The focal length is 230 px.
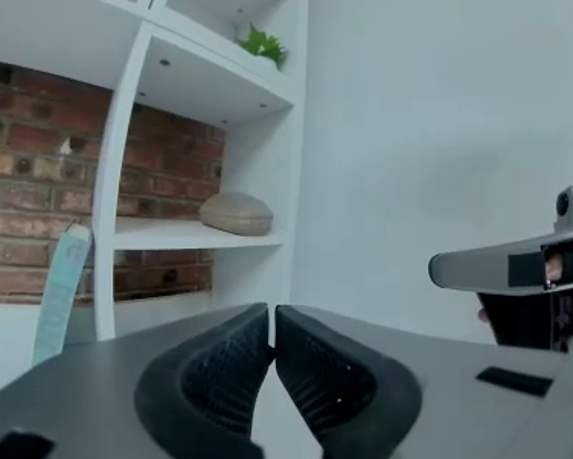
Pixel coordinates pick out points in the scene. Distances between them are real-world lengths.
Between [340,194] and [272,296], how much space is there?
11.23 inches

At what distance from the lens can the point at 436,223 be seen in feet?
1.329

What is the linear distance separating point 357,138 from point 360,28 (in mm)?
325

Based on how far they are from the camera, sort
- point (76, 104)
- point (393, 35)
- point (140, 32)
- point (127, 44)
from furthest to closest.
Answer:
point (393, 35), point (76, 104), point (127, 44), point (140, 32)

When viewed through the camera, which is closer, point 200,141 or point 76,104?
point 76,104

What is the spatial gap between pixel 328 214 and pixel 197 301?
0.379 m

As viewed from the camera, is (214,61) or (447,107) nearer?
(214,61)

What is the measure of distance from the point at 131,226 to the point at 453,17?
29.52 inches

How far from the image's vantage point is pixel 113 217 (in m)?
0.193

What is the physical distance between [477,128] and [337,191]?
32.5 centimetres

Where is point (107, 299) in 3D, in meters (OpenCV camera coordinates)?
(-0.181, 0.079, 0.198)

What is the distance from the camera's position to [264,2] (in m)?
0.406

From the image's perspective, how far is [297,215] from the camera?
62.2 cm

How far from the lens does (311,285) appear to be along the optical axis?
1.942 feet

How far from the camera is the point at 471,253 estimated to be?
134mm

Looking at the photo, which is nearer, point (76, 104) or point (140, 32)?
point (140, 32)

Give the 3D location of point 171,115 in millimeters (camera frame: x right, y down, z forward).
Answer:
(-289, -283, 489)

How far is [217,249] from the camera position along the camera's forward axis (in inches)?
20.54

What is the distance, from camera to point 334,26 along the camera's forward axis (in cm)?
51.9

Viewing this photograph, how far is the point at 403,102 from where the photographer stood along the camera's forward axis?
0.428 m

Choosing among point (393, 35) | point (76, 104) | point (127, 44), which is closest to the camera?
point (127, 44)

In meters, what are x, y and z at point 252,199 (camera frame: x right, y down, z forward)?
(-0.053, -0.047, 0.352)

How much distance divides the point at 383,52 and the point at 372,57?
0.029 m
